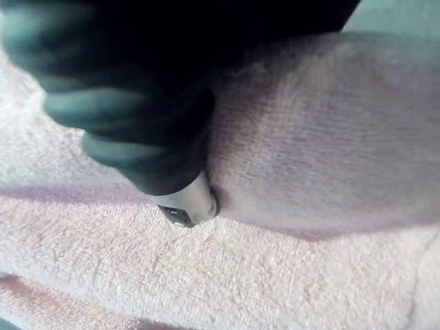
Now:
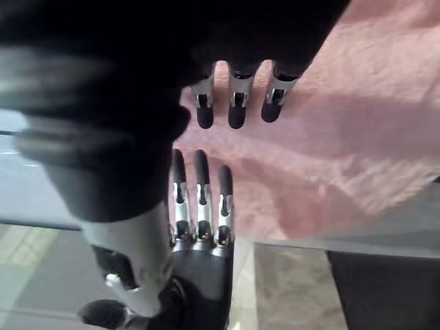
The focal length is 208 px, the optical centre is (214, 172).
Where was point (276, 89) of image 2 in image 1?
moved
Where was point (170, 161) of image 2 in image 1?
on the gripper
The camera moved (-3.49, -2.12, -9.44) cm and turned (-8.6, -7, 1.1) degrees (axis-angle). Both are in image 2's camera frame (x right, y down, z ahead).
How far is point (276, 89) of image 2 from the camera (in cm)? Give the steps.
Match in image 1: it moved, so can't triangulate
Depth ≈ 11.6 cm
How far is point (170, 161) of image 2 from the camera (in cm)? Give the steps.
Match in image 1: it moves with the camera, so can't triangulate
Depth ≈ 8.2 cm
